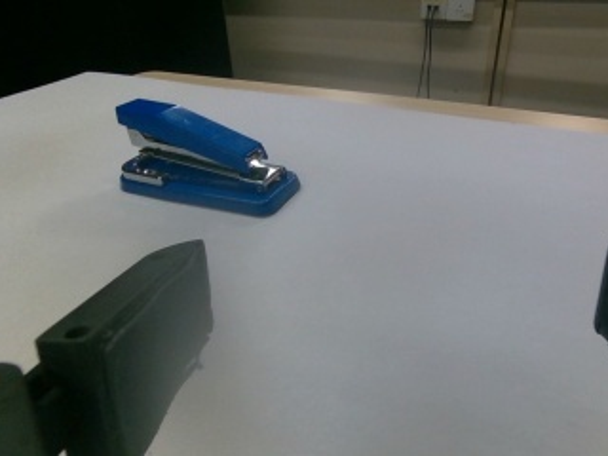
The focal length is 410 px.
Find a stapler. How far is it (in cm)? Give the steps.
Pixel: (200, 166)
Edge pixels: (136, 145), (296, 177)
Apparent size = √((296 - 136)² + (177 - 145)²) = 163 px
Actual size ≈ 12.4 cm
Distance from the camera = focal length × actual size / apparent size = 410 × 12.4 / 163 = 31.2 cm
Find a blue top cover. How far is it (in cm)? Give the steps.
Pixel: (164, 120)
Edge pixels: (184, 147), (197, 115)
Apparent size = √((197 - 184)² + (147 - 115)²) = 35 px
Actual size ≈ 2.5 cm
Distance from the camera = focal length × actual size / apparent size = 410 × 2.5 / 35 = 29.3 cm
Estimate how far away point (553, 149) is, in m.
0.34
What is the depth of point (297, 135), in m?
0.38
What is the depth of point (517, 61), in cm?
137.4
